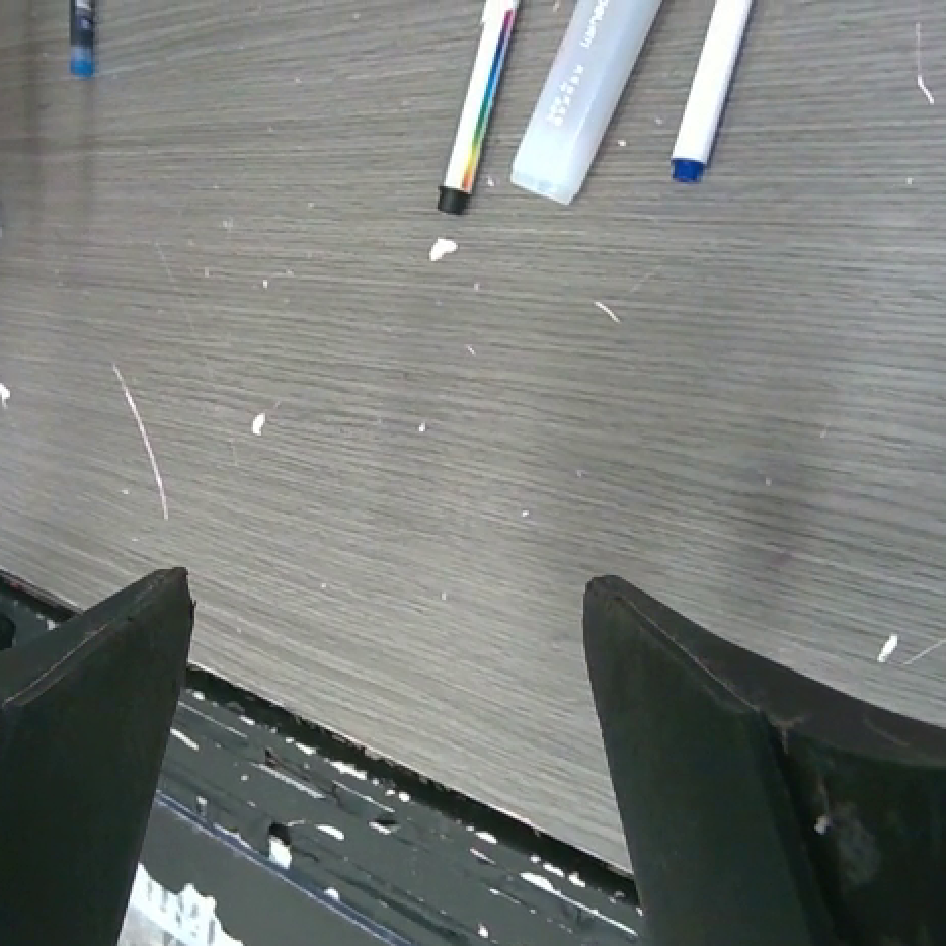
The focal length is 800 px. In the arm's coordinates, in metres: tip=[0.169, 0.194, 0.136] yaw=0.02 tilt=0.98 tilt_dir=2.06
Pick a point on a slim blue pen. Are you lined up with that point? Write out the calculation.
Slim blue pen: pixel (90, 49)
Going straight down, the gripper lands at: (611, 539)
Gap right in the picture ≈ -0.246 m
Gap up in the picture ≈ 0.218 m
Picture right, in the arm's axes = (cos(yaw), sin(yaw)) = (cos(0.02), sin(0.02)) = (1.000, 0.020)
Picture up, in the arm's axes = (-sin(yaw), cos(yaw)) = (-0.020, 1.000)
Move = gap right × picture right + gap up × picture up = -0.246 × (1.000, 0.020) + 0.218 × (-0.020, 1.000) = (-0.250, 0.213) m
Target = tip + move = (0.169, 0.194) + (-0.250, 0.213) = (-0.081, 0.407) m
Distance to move = √((-0.250)² + 0.213²) = 0.328 m
Lined up (within 0.02 m)? 0.328 ≥ 0.02, so no
